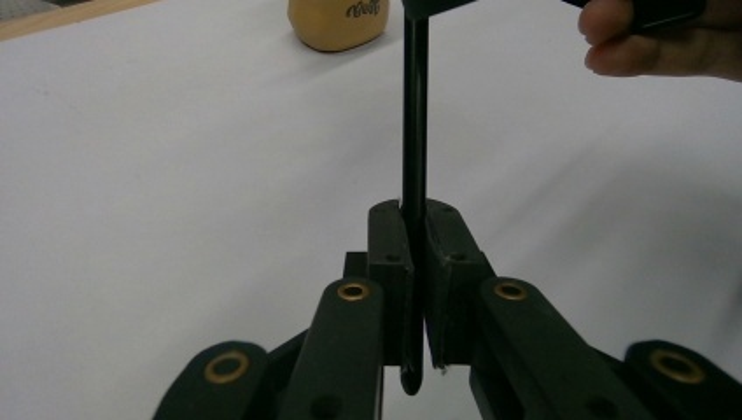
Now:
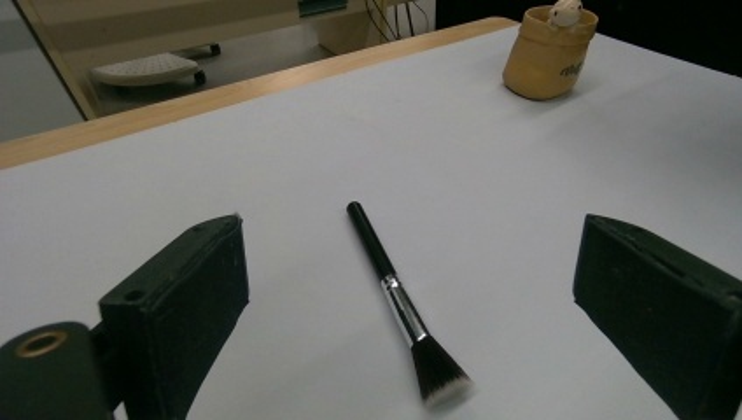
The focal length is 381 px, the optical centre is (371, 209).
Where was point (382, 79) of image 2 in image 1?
[135, 33]
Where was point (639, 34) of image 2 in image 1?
out of view
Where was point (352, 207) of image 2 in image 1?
out of view
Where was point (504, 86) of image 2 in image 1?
[294, 36]
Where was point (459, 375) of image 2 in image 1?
out of view
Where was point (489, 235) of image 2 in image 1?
[151, 280]
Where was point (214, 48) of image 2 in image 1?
out of view
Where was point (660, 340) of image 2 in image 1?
on the gripper
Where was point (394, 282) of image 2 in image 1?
out of view
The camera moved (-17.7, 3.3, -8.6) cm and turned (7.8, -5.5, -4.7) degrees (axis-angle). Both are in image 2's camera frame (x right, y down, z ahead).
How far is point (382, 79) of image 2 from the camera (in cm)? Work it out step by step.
Same point in image 1: (135, 33)
Lens distortion: small
Without the rotation = (135, 33) rotated by (-7.8, 5.5, 4.7) degrees = (205, 84)
Disparity in x = 205 - 382 = -177 px
Pixels from centre = 205 - 371 = -166 px
Depth = (focal length * move right - pixels from centre * move ahead) / disparity = (381 * (-17.7) - (-166) * (-8.6)) / (-177) = (-6743.7 - 1427.6) / (-177) = -8171.3 / (-177) = 46.2 cm
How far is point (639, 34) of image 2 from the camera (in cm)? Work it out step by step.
Same point in image 1: out of view, so can't triangulate
Depth by eye ~ 87.3 cm
